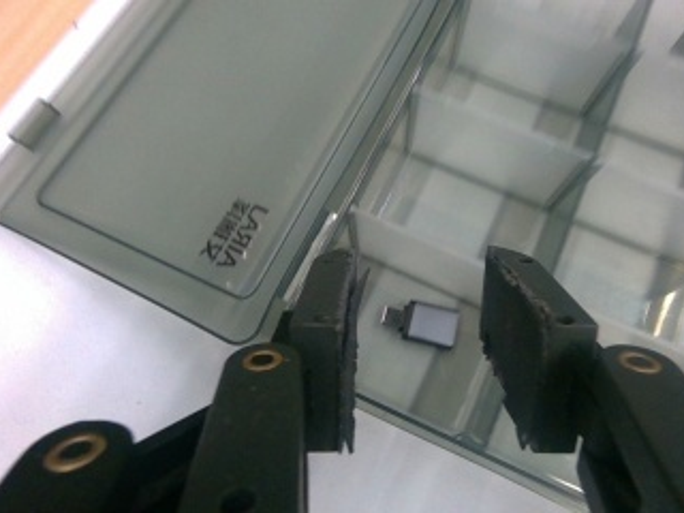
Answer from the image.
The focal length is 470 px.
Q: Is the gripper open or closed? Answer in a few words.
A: It is open.
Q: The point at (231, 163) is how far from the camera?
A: About 19 cm from the camera.
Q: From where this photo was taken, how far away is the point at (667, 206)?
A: 14 cm or so.
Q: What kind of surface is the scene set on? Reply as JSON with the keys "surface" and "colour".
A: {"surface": "flat tabletop", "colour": "white"}
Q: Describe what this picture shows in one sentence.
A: A black two-fingered gripper reaches over an open, clear plastic box with dividers, where a small grey adapter with a metal plug lies in one of the compartments.
